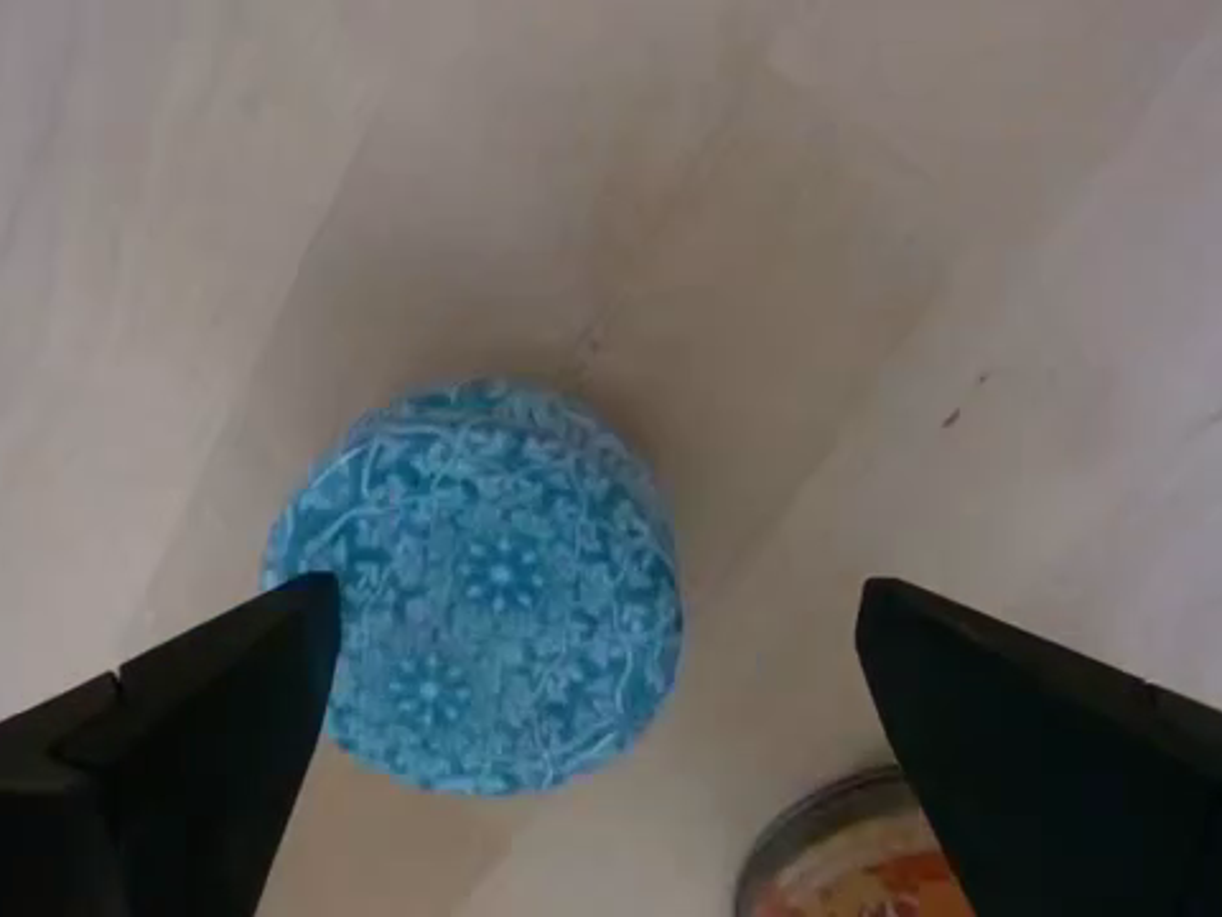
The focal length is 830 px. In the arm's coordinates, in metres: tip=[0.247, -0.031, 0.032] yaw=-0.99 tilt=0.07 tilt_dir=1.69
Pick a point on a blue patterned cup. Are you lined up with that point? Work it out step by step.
Blue patterned cup: pixel (472, 587)
Where the gripper would land: (594, 585)
Gap right in the image ≈ -0.017 m
Gap up in the image ≈ -0.001 m
Image right, in the arm's axes = (cos(yaw), sin(yaw)) = (cos(-0.99), sin(-0.99)) = (0.549, -0.836)
Image up, in the arm's axes = (-sin(yaw), cos(yaw)) = (0.836, 0.549)
Move = gap right * image right + gap up * image up = -0.017 * (0.549, -0.836) + (-0.001) * (0.836, 0.549) = (-0.010, 0.014) m
Target = tip + move = (0.247, -0.031) + (-0.010, 0.014) = (0.237, -0.017) m
Distance to move = sqrt((-0.010)^2 + 0.014^2) = 0.017 m
Lined up (within 0.02 m)? 0.017 < 0.02, so yes
